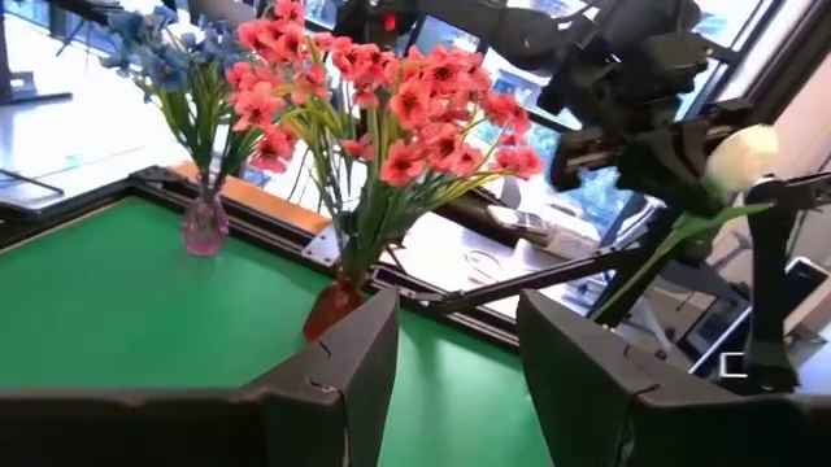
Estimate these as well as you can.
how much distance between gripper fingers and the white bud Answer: 300mm
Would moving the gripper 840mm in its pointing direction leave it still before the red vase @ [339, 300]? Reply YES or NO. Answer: NO
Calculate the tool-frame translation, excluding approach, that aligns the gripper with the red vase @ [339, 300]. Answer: Left: 104mm / down: 181mm
